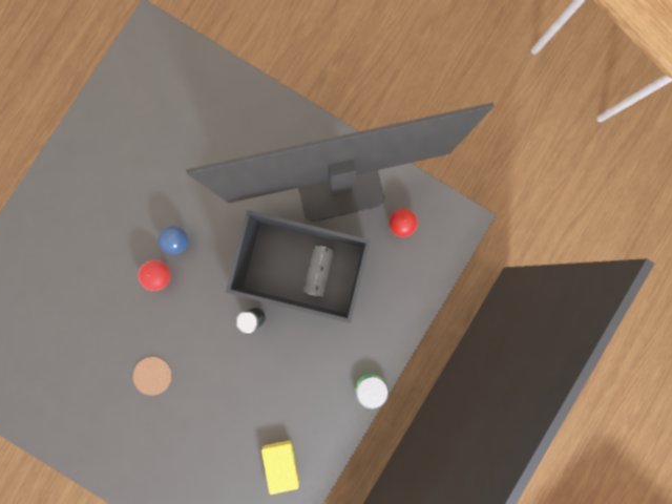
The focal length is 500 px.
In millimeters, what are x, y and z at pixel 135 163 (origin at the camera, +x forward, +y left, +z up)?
(1343, 538, 239)

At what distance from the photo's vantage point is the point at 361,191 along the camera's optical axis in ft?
4.368

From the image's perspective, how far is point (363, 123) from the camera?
6.476ft

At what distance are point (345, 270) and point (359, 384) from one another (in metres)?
0.300

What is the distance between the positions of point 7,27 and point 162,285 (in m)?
1.479

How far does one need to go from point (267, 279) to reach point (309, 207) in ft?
0.733

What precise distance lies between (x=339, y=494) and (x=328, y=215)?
117.4 cm

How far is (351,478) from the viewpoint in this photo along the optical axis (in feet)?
6.244

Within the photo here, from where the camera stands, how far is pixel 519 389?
4.102 ft

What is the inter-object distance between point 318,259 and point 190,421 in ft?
1.783

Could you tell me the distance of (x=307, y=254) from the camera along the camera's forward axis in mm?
1329

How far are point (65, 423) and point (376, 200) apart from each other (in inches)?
39.55

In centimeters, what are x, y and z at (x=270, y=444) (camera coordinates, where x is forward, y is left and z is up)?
(129.5, 17.1, -50.1)

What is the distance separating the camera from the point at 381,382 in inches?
50.44

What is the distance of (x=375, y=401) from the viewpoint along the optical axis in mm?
1279

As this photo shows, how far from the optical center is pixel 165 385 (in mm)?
1310

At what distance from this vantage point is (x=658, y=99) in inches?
78.07

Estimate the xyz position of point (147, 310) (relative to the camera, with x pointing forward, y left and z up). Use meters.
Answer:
(1.324, 0.499, -0.154)
